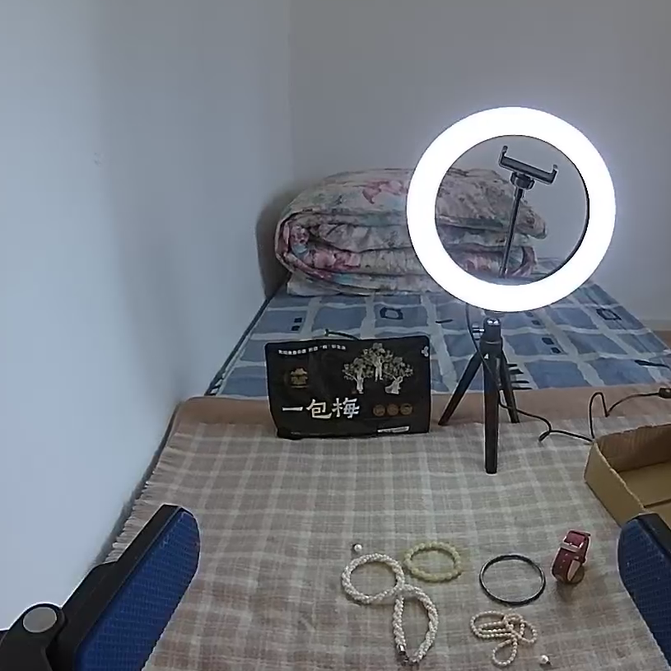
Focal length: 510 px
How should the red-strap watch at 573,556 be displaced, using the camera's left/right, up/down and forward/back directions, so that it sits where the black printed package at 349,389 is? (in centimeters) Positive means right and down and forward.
(-25.1, -16.1, 25.9)
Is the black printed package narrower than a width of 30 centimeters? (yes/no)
yes
